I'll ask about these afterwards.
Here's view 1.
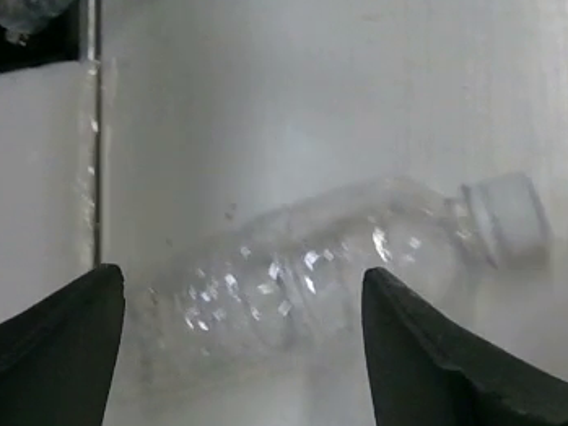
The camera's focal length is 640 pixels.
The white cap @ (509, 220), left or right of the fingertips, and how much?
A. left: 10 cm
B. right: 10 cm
B. right: 10 cm
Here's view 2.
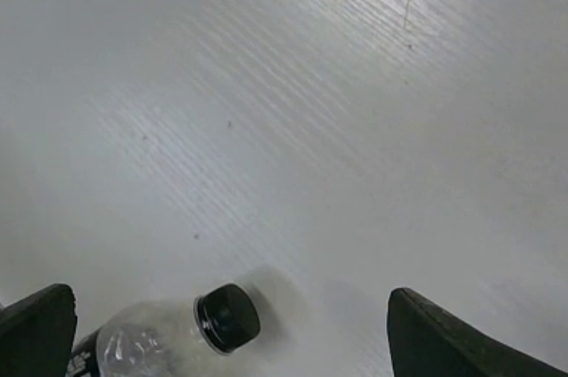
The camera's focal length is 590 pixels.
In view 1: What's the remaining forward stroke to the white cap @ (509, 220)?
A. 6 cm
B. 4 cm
A. 6 cm
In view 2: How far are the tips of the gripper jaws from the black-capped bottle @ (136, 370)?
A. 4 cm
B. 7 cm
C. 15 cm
C. 15 cm
